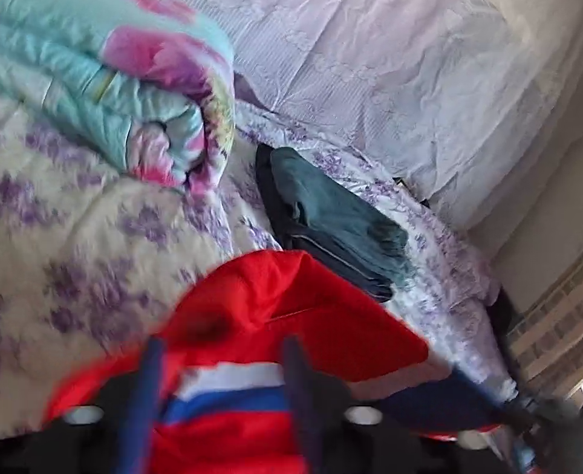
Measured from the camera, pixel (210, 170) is 33.9 cm away.
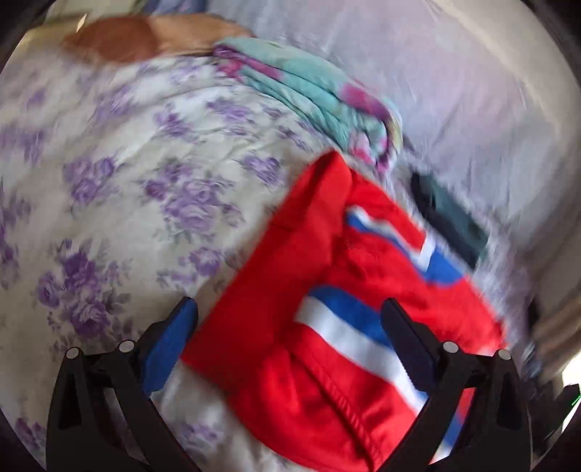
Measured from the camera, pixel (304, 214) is 16.1 cm away.
